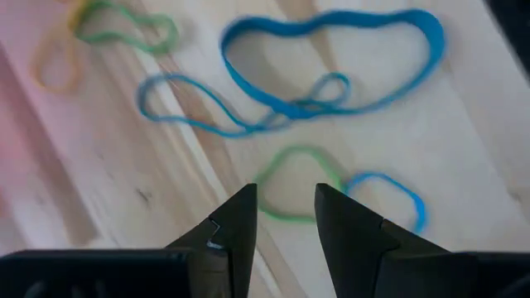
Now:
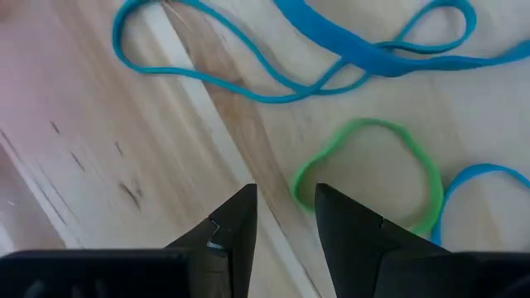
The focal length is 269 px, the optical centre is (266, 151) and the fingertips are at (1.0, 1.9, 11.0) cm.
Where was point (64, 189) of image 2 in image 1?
[102, 194]
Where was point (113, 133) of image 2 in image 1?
[134, 159]
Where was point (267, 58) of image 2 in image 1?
[229, 110]
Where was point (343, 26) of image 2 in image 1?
[271, 94]
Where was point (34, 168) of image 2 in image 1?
[84, 181]
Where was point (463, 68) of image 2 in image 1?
[345, 113]
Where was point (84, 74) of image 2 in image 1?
[119, 122]
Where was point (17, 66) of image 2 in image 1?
[79, 118]
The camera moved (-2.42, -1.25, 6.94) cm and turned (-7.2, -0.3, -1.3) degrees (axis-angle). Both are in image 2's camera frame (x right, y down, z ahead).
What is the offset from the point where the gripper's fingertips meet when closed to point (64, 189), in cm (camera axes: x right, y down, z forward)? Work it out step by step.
Same point in image 1: (102, 194)
Lens distortion: small
With the camera's turn undone = (102, 194) rotated by (7.2, 0.3, 1.3) degrees = (105, 156)
Parallax in x = 105 - 64 = 41 px
Pixels from centre = 105 - 266 = -161 px
Depth = (focal length * move right - pixels from centre * move ahead) / parallax = (269 * (-2.42) - (-161) * 6.94) / 41 = (-650.98 - (-1117.34)) / 41 = 466.36 / 41 = 11.4 cm
Right of the camera = (x - centre x) * depth / focal length = (64 - 266) * 11.4 / 269 = -8.6 cm
Down from the camera = (y - centre y) * depth / focal length = (189 - 151) * 11.4 / 269 = 1.6 cm
Offset = (right, down, depth) - fingertips = (-8.6, 1.6, 11.4) - (1.0, 1.9, 11.0) = (-9.6, -0.3, 0.4) cm
Would closing now pinch that exact spot? no
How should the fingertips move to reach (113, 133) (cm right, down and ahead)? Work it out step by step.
Same point in image 1: (134, 159)
Lens distortion: small
With the camera's turn undone = (134, 159) rotated by (7.2, 0.3, 1.3) degrees = (135, 122)
Parallax in x = 135 - 113 = 22 px
Pixels from centre = 135 - 266 = -131 px
Depth = (focal length * move right - pixels from centre * move ahead) / parallax = (269 * (-2.42) - (-131) * 6.94) / 22 = (-650.98 - (-909.14)) / 22 = 258.16 / 22 = 11.7 cm
Right of the camera = (x - centre x) * depth / focal length = (113 - 266) * 11.7 / 269 = -6.7 cm
Down from the camera = (y - centre y) * depth / focal length = (133 - 151) * 11.7 / 269 = -0.8 cm
Offset = (right, down, depth) - fingertips = (-6.7, -0.8, 11.7) - (1.0, 1.9, 11.0) = (-7.7, -2.7, 0.7) cm
Would closing now pinch that exact spot? no
